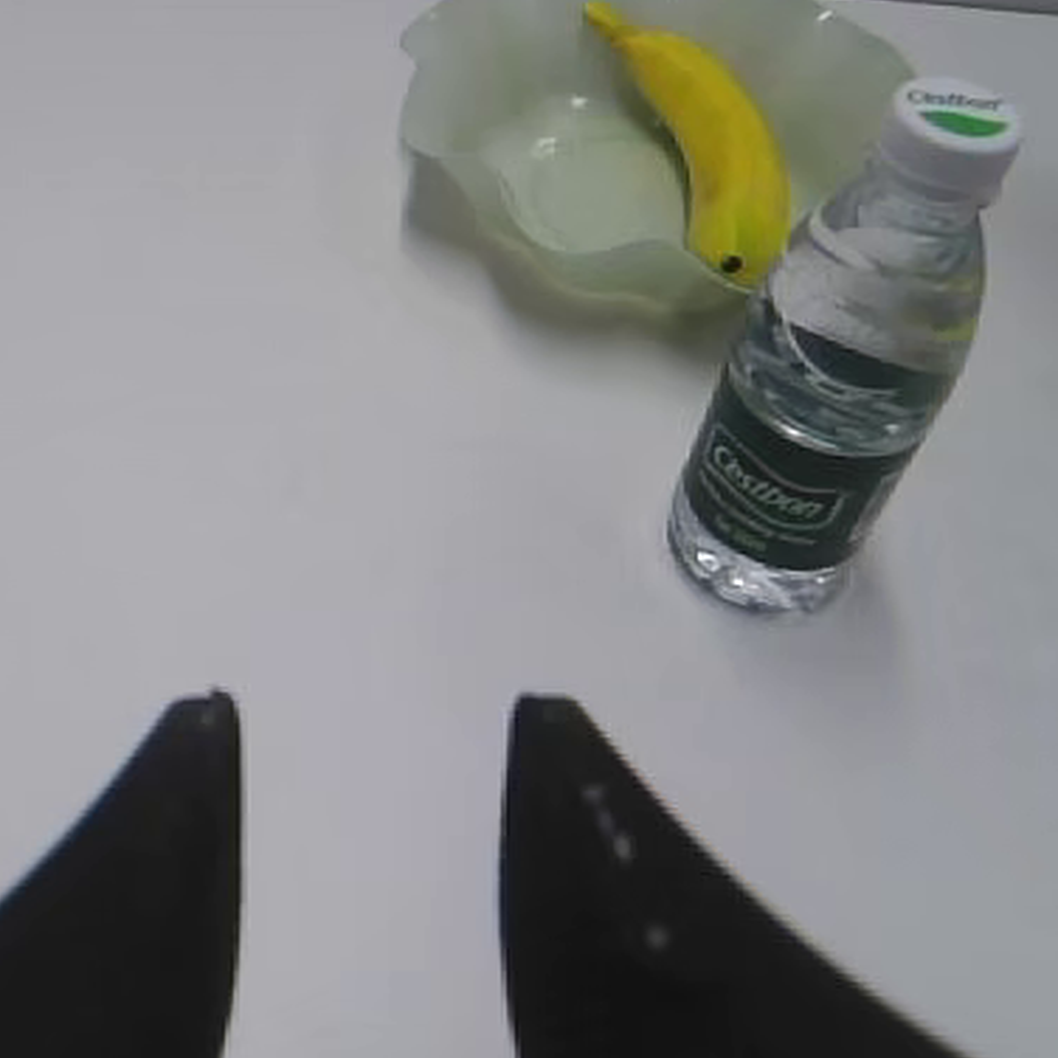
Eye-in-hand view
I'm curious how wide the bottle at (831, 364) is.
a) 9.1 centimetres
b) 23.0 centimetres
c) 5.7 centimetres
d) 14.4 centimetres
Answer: c)
